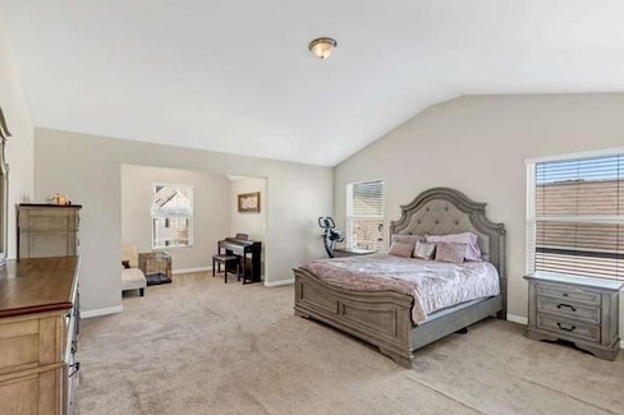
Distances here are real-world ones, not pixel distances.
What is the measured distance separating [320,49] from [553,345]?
3.79 m

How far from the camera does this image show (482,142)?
189 inches

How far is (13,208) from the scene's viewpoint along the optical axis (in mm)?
2552

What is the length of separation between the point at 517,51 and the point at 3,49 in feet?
13.8

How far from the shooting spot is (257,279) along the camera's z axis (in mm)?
6473

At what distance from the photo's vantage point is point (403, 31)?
3.04 m

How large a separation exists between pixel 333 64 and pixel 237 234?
205 inches

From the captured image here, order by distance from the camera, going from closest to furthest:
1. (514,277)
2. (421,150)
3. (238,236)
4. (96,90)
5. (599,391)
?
(599,391) → (96,90) → (514,277) → (421,150) → (238,236)

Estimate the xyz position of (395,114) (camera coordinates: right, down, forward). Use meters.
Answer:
(1.27, -1.45, 5.37)

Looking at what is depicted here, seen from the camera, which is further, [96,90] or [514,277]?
[514,277]

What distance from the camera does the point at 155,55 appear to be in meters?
3.03

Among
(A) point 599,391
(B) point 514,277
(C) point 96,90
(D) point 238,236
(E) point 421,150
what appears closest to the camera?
(A) point 599,391

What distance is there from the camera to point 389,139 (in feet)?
19.6

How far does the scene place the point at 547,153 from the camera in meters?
4.28

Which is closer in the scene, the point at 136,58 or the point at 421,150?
the point at 136,58

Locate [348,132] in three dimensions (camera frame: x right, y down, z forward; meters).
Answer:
(0.56, -1.25, 5.63)

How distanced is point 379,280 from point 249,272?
3.55 m

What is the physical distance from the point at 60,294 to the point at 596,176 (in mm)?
5007

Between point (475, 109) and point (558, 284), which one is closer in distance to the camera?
point (558, 284)

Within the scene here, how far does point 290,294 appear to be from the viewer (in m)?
5.51

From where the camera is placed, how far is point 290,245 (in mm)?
6405

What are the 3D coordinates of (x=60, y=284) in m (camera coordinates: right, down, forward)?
(-1.26, 0.38, 1.53)

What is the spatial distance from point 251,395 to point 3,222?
2107 mm
